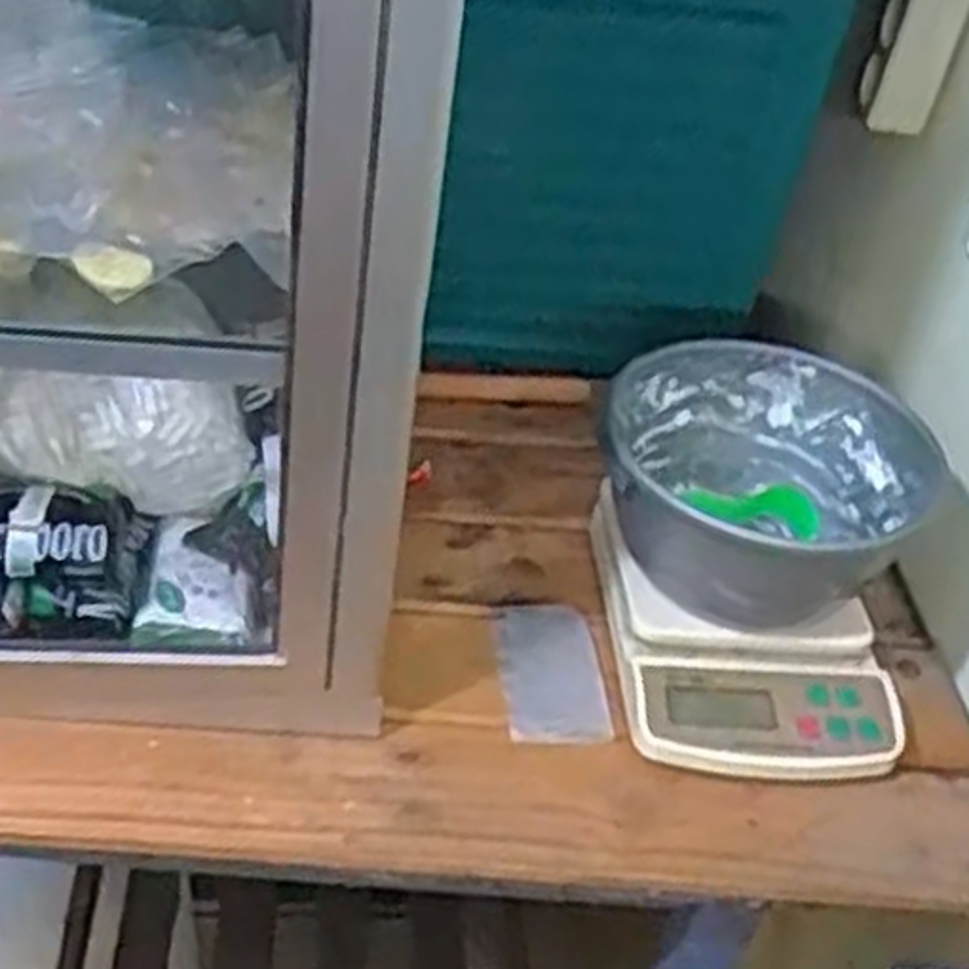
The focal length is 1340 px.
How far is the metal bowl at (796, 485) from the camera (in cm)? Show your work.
Endpoints: (607, 476), (950, 476)
True size ≈ 22.0 cm
Apparent size = 950 - 607 = 343 px
Depth = focal length · true size / apparent size = 1340 · 22.0 / 343 = 85.9 cm
